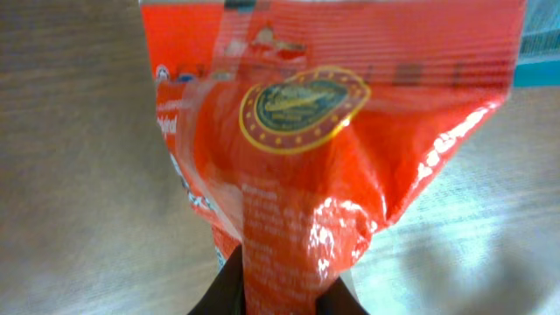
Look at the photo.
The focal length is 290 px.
Input: Looking at this photo, what's the depth of the point at (36, 62)? Answer in inches. Just the number.
Output: 6.6
Input: How far does the camera sit from the point at (60, 85)? Answer in inches. Just the number.
Output: 6.8
Input: Camera-to-point at (18, 299) range? Answer in inches. Just the number.
Output: 7.7
Input: Tell me: the point at (71, 159) or the point at (350, 289), which is nearer the camera?
Output: point at (71, 159)
Input: need distance the point at (60, 85) to the point at (350, 289)
Answer in inches. Just the number.
Output: 10.1
Input: What is the distance between the point at (36, 62) and the point at (59, 47), measured point to point? Answer in inches. Just the number.
Output: 0.6
